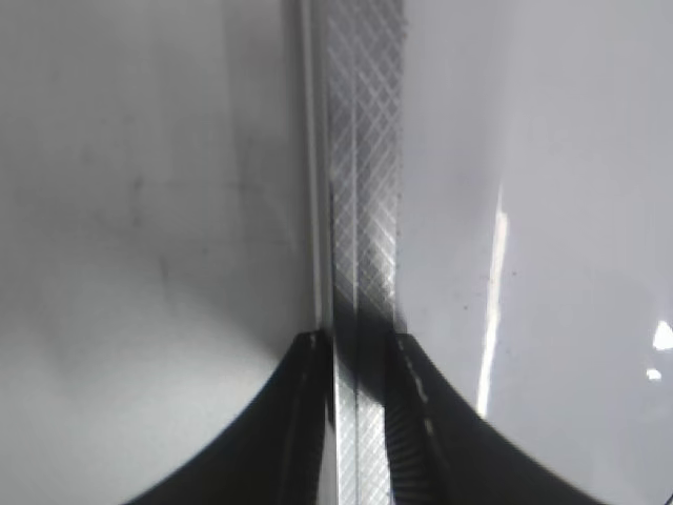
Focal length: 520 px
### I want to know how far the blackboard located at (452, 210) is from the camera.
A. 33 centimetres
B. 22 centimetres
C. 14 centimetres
C

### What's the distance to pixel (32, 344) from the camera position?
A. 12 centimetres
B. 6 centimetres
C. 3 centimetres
A

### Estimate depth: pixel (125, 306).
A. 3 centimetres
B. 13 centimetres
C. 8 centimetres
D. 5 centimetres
B

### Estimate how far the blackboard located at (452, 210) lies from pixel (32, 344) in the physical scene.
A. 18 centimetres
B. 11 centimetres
B

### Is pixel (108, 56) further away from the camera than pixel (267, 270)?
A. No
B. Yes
A

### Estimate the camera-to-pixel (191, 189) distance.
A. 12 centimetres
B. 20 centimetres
A

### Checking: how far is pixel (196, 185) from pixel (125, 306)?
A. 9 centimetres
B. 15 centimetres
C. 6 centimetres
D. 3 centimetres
D

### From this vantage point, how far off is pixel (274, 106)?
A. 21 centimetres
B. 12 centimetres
B

